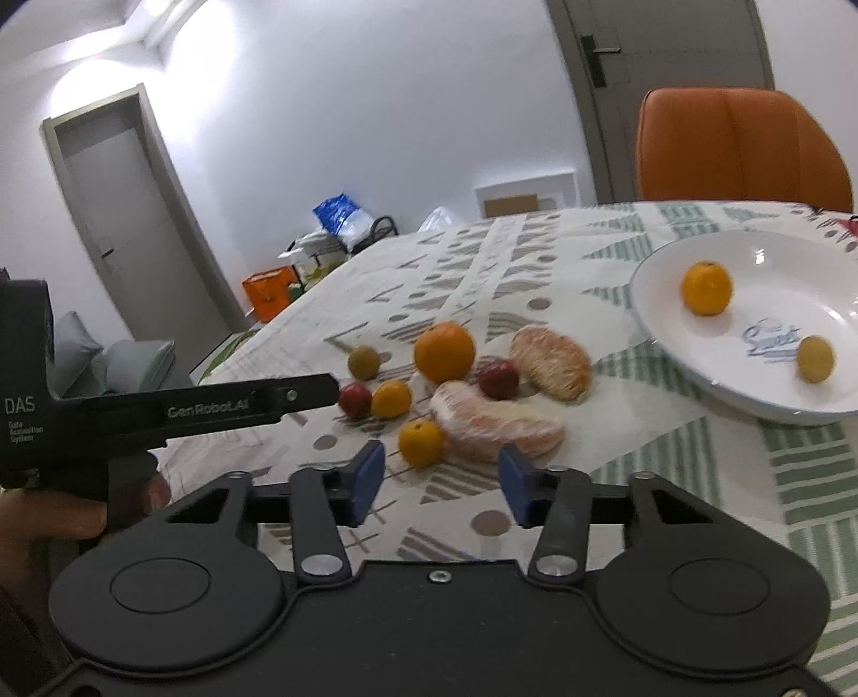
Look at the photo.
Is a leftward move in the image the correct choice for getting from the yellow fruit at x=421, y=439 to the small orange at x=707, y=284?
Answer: no
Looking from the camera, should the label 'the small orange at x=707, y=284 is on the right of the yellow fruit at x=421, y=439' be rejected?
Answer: no
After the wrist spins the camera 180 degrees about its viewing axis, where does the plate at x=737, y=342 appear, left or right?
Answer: left
